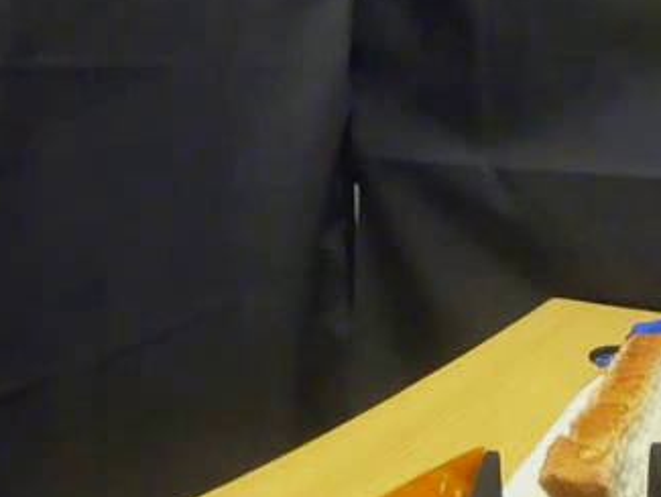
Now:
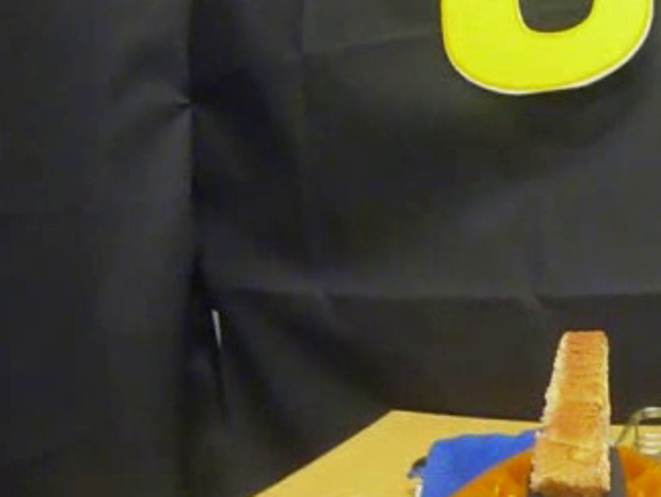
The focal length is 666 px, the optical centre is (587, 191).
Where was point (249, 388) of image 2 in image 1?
[386, 268]
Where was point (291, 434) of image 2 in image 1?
[430, 323]
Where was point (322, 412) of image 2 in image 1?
[471, 297]
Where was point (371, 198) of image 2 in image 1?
[559, 73]
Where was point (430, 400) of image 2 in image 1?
[599, 286]
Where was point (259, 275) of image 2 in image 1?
[416, 145]
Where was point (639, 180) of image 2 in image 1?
out of view
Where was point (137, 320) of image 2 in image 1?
[276, 193]
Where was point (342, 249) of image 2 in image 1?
[520, 126]
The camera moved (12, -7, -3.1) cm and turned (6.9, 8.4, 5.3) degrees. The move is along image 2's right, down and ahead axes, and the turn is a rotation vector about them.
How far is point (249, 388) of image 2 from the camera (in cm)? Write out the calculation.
In image 1: (386, 268)
Lens distortion: too large to triangulate
Estimated depth ~ 92.1 cm
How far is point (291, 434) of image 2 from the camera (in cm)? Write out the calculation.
In image 1: (430, 323)
Lens distortion: too large to triangulate
Estimated depth ~ 90.5 cm
